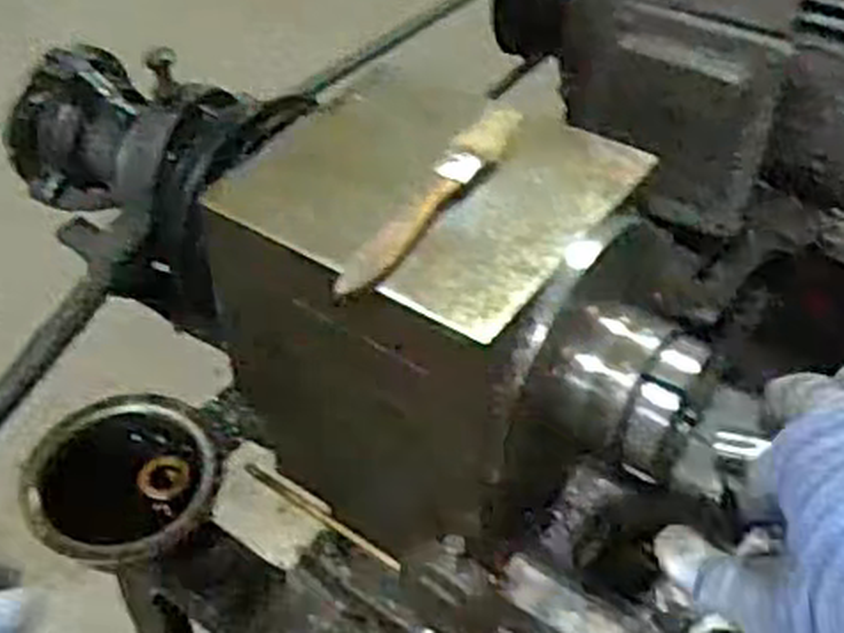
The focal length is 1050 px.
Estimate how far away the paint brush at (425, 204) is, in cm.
50.0
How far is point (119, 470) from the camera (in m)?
0.693
